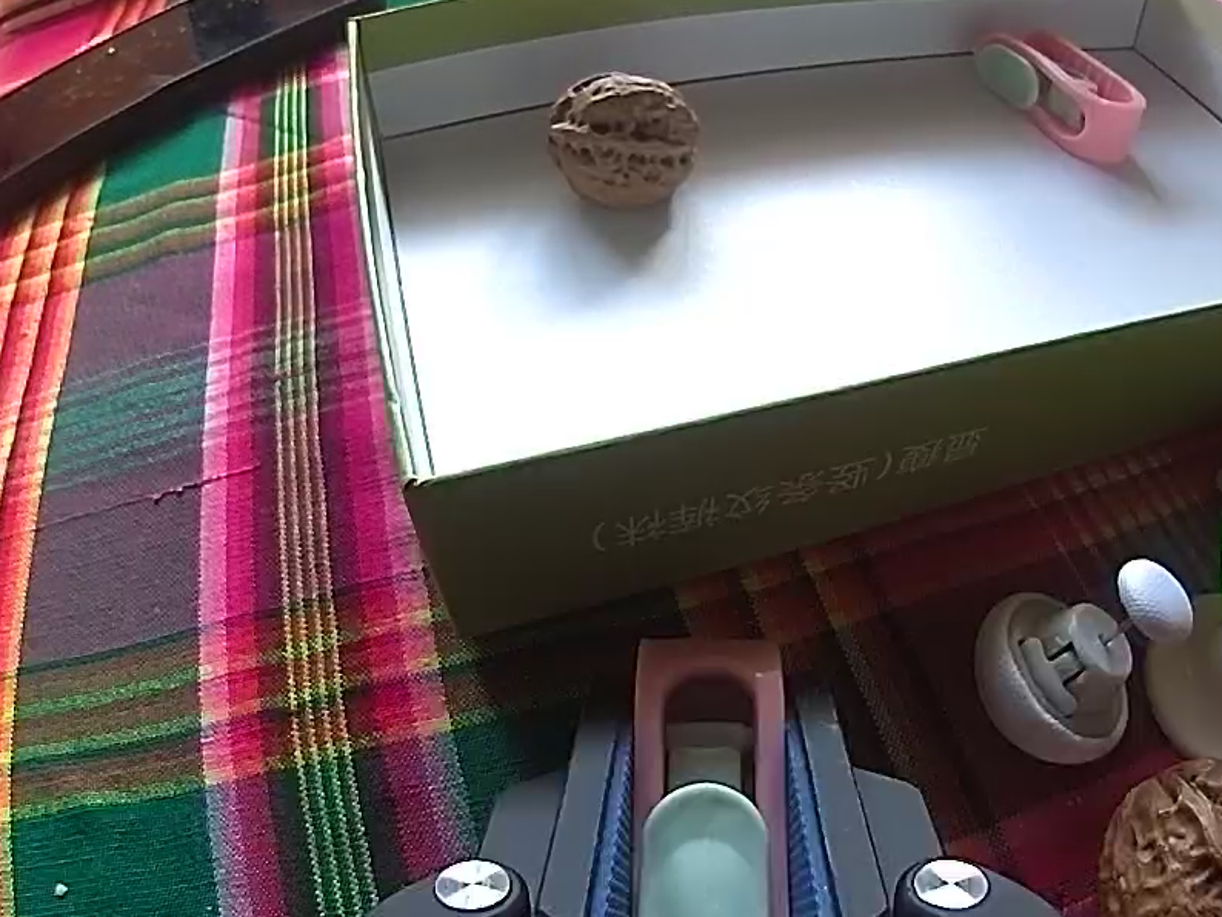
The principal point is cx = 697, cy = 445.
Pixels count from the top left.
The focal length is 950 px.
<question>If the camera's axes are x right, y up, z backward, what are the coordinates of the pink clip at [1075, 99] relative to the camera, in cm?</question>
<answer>(9.4, 9.1, -21.4)</answer>
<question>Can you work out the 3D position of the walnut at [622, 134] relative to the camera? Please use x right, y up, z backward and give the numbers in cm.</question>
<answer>(-1.6, 6.5, -18.1)</answer>
